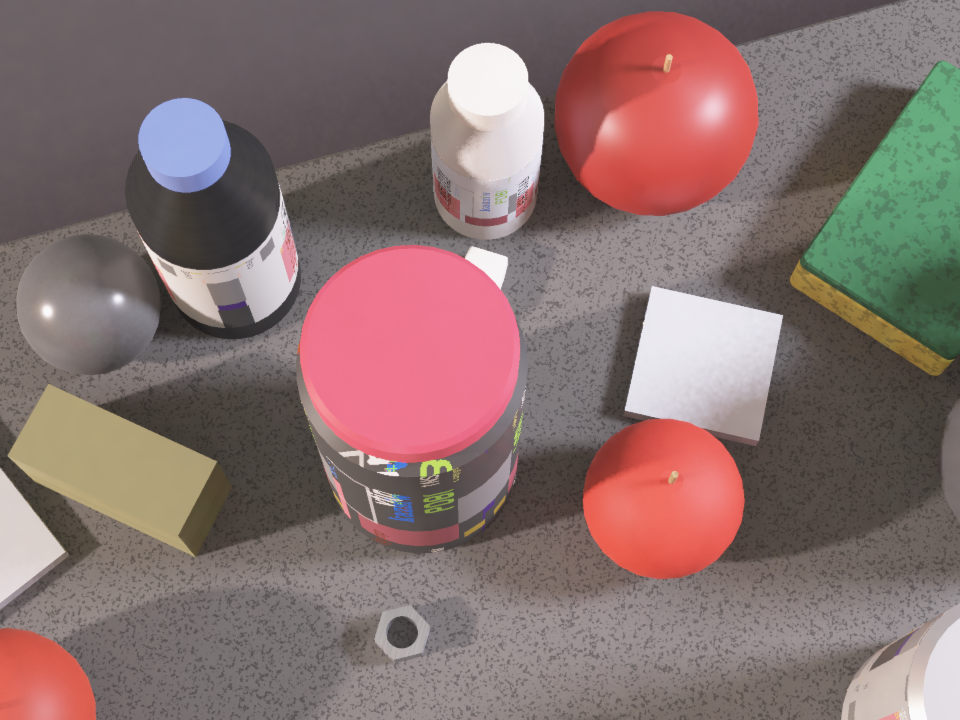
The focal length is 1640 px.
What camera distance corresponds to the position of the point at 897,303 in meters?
0.663

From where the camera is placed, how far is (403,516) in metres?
0.590

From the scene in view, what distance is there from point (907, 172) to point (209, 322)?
0.295 metres

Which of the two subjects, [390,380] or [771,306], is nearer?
[390,380]

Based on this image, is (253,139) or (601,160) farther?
(601,160)

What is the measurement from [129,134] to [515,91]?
2.027 feet

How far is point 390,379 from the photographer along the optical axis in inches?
20.54

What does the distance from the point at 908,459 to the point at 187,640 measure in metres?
0.301

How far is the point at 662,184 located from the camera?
2.135 ft

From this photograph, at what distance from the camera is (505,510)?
665mm

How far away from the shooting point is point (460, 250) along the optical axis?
2.297ft

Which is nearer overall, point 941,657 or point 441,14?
point 941,657

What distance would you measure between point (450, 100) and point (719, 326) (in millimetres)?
154

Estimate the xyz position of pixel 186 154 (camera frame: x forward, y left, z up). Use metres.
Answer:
(0.564, 0.101, 0.071)

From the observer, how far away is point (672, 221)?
70.5 cm

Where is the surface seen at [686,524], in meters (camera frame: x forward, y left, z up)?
(0.609, -0.077, -0.061)

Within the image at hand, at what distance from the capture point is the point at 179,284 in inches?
24.92
